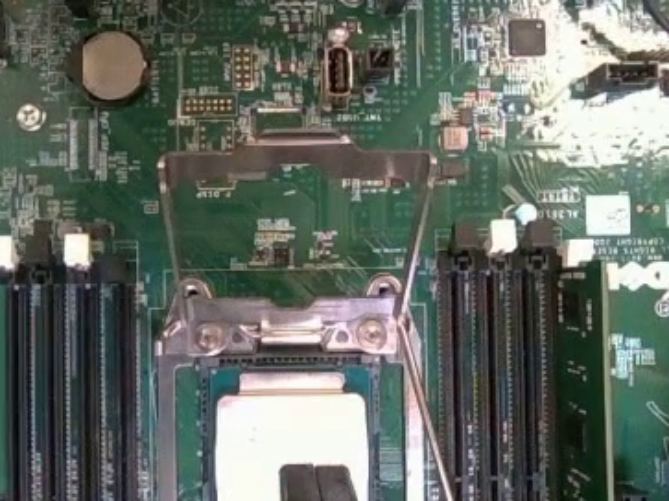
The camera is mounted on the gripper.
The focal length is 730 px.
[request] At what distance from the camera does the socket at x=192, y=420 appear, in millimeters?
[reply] About 203 mm.
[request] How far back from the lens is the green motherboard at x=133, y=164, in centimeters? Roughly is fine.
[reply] About 21 cm.
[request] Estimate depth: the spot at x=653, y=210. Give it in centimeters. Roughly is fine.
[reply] About 22 cm.
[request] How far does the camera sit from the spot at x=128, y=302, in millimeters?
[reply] About 202 mm.
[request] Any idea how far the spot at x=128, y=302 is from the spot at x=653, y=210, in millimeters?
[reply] About 156 mm.
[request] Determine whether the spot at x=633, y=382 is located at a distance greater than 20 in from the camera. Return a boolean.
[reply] False
